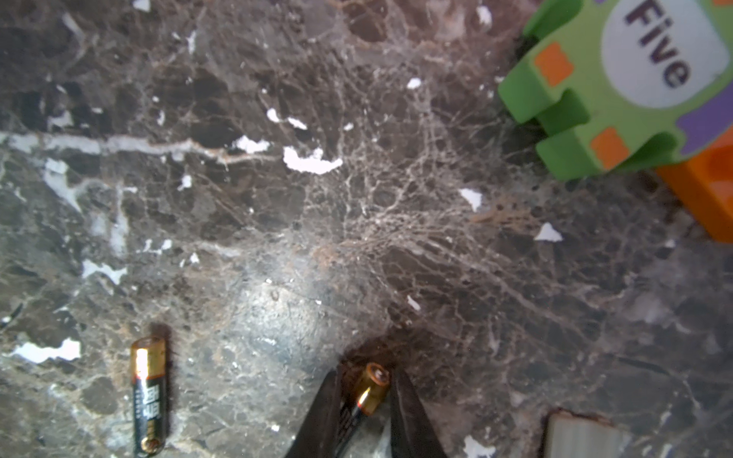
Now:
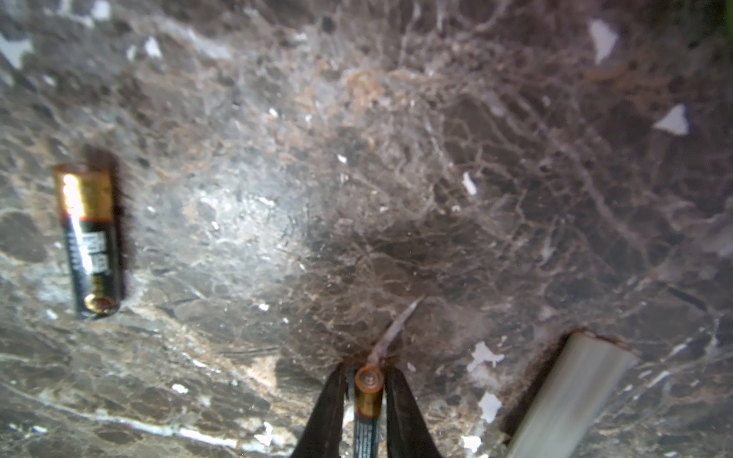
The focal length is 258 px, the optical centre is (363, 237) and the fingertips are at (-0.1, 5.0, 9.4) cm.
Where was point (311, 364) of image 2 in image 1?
out of view
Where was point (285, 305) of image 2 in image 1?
[292, 423]
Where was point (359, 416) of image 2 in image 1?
out of view
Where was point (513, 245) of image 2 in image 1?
[464, 343]
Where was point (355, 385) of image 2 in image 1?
out of view
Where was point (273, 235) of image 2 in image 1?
[277, 365]
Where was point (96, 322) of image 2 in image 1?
out of view
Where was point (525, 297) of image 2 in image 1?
[492, 386]
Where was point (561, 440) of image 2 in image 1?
out of view
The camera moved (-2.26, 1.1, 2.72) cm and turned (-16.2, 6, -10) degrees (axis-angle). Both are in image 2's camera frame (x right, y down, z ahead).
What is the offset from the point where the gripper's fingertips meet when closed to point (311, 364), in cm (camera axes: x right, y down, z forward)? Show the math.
In image 1: out of view, so can't triangulate
Depth by eye: about 9.4 cm
Right of the camera: about -1.9 cm
Down from the camera: about 4.3 cm
Offset = (right, down, depth) - fingertips = (-1.9, 4.3, 9.4) - (-0.1, 5.0, 9.4) = (-1.8, -0.7, 0.0) cm
Between the fingers? yes
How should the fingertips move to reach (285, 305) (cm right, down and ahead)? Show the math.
In image 1: (292, 423)
Lens distortion: small
With the camera's turn undone = (292, 423) rotated by (16.2, -6, 10) degrees = (251, 319)
Parallax in x = 251 - 285 = -34 px
Pixels from centre = 251 - 363 = -112 px
Depth = (focal length * move right - pixels from centre * move ahead) / parallax = (258 * (-2.26) - (-112) * 2.72) / (-34) = (-583.08 - (-304.64)) / (-34) = -278.44 / (-34) = 8.2 cm
Right of the camera: about -2.5 cm
Down from the camera: about 2.0 cm
Offset = (right, down, depth) - fingertips = (-2.5, 2.0, 8.2) - (-0.1, 5.0, 9.4) = (-2.4, -3.0, -1.2) cm
Between the fingers? no
